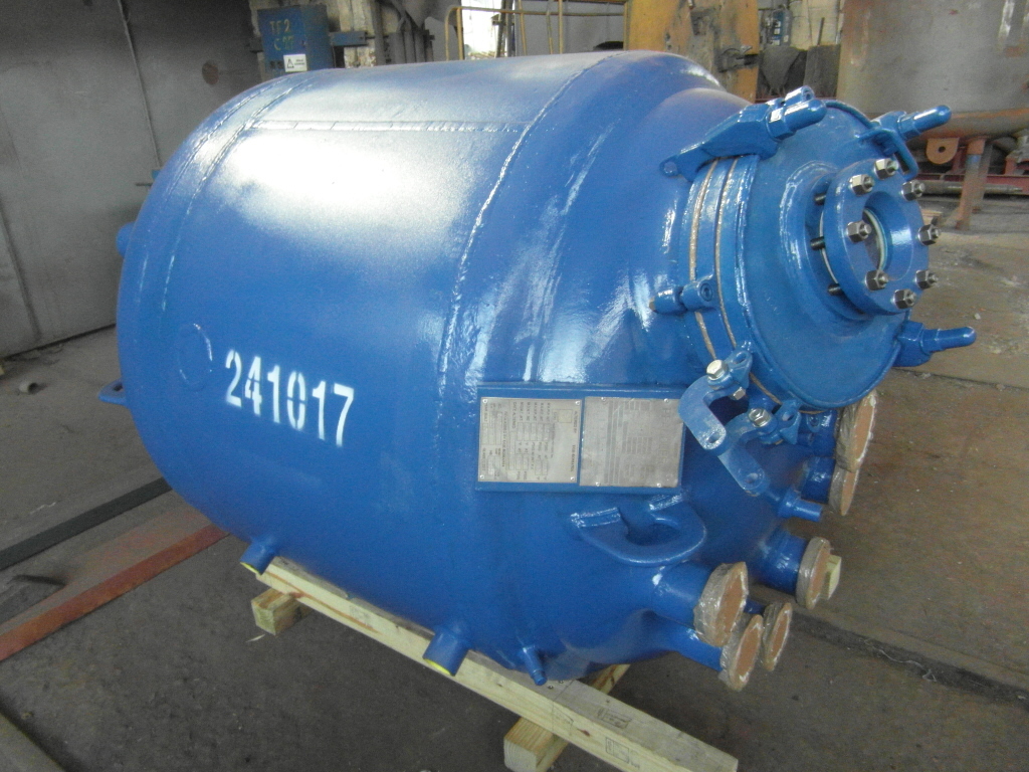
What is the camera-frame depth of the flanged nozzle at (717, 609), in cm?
137.0
